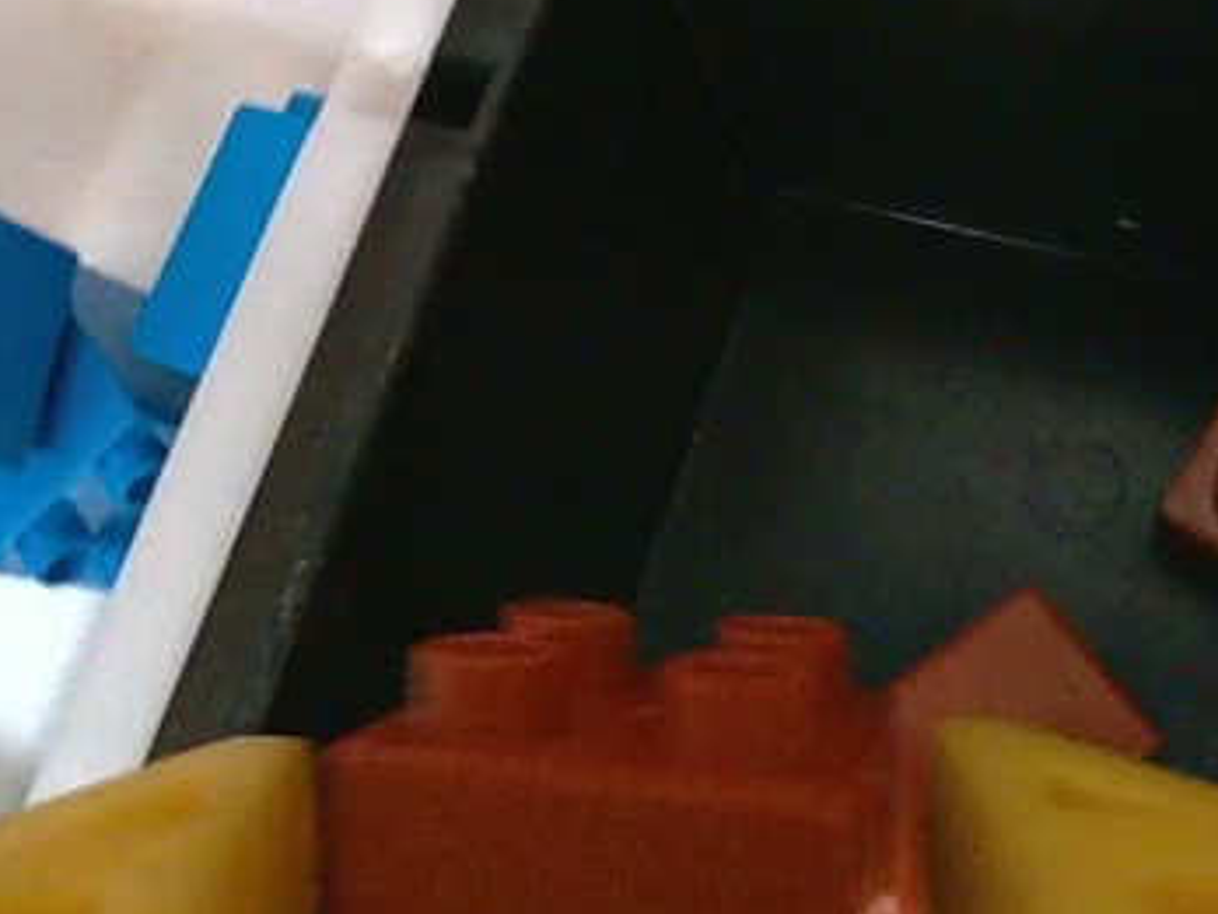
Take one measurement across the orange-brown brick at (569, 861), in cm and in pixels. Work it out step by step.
Physical span ≈ 3.3 cm
Opposite edges: (318, 844), (863, 883)
Span in pixels = sqrt((863 - 318)^2 + (883 - 844)^2) = 546 px
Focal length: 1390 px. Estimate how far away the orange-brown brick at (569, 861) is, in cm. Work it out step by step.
Distance from the camera = focal length * physical span / span in pixels = 1390 * 3.3 / 546 = 8.4 cm
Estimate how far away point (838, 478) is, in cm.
18.0
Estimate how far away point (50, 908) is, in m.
0.07
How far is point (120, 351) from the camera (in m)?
0.20
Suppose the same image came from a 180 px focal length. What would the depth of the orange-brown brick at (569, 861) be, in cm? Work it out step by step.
Distance from the camera = focal length * physical span / span in pixels = 180 * 3.3 / 546 = 1.1 cm
